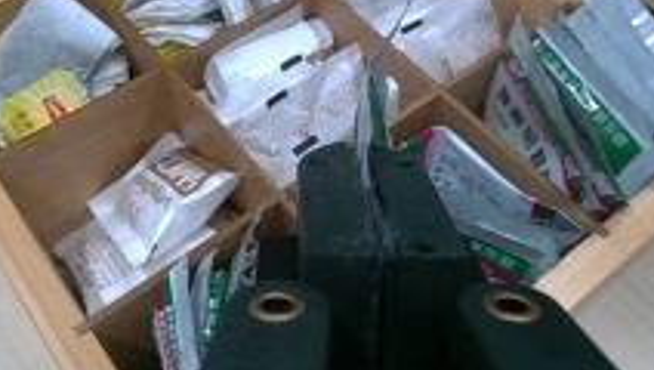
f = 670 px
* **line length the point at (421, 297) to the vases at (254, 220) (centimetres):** Not in the image.
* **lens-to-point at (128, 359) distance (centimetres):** 21.3
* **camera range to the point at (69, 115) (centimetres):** 22.4
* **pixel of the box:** (13, 254)
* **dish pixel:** Not visible.
